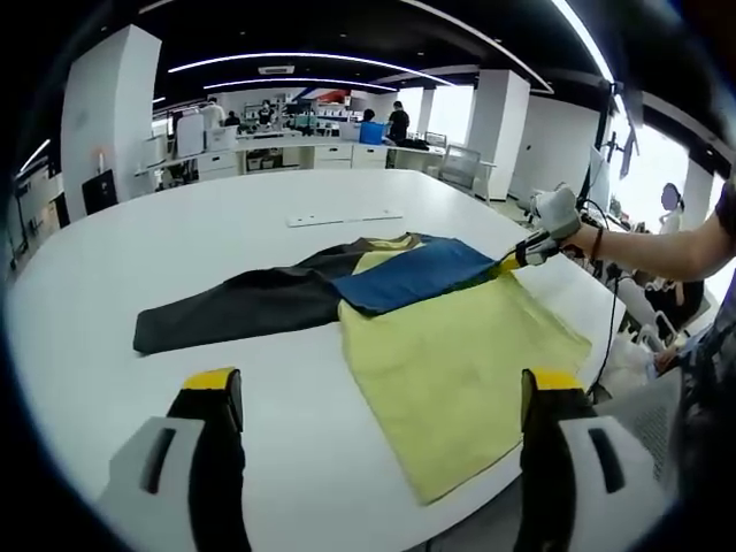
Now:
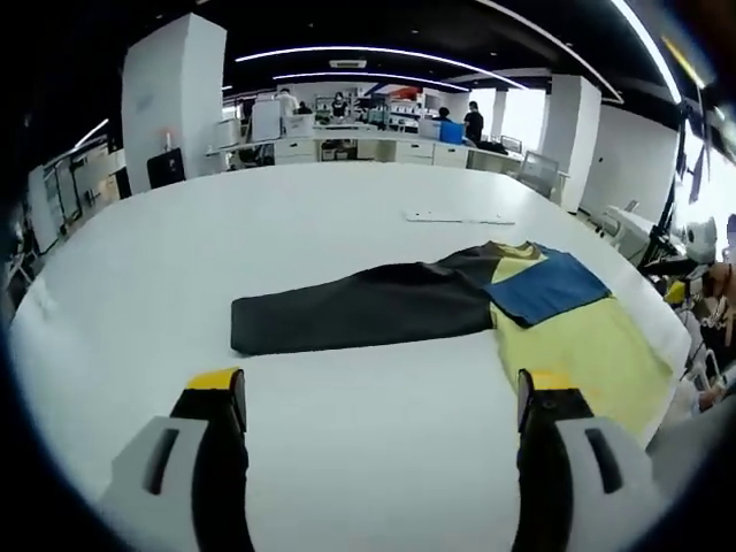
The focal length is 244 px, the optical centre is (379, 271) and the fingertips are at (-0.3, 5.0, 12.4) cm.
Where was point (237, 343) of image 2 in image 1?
[139, 346]
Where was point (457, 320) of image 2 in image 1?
[297, 316]
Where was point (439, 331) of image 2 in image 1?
[286, 326]
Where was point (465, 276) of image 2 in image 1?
[320, 274]
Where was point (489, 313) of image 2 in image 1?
[336, 306]
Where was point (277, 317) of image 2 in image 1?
[168, 323]
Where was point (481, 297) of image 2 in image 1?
[333, 292]
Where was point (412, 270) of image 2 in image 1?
[268, 275]
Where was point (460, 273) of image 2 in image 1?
[316, 272]
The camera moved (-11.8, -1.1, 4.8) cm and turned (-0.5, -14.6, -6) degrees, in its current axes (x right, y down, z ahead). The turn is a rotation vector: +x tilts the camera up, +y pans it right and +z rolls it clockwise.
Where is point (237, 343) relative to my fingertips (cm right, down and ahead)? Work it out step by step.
Match in image 1: (139, 346)
Lens distortion: too large to triangulate
Depth ≈ 22.7 cm
Right of the camera ≈ -15.5 cm
Down from the camera ≈ 7.9 cm
From the fingertips = (right, down, depth) − fingertips = (-15.5, 7.9, 22.7) − (-0.3, 5.0, 12.4) = (-15.2, 2.9, 10.3) cm
Would closing now pinch that exact spot? no
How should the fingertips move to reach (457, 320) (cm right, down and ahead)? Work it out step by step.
Match in image 1: (297, 316)
Lens distortion: too large to triangulate
Depth ≈ 27.7 cm
Right of the camera ≈ 9.3 cm
Down from the camera ≈ 5.8 cm
From the fingertips = (right, down, depth) − fingertips = (9.3, 5.8, 27.7) − (-0.3, 5.0, 12.4) = (9.6, 0.8, 15.3) cm
Would closing now pinch that exact spot? no
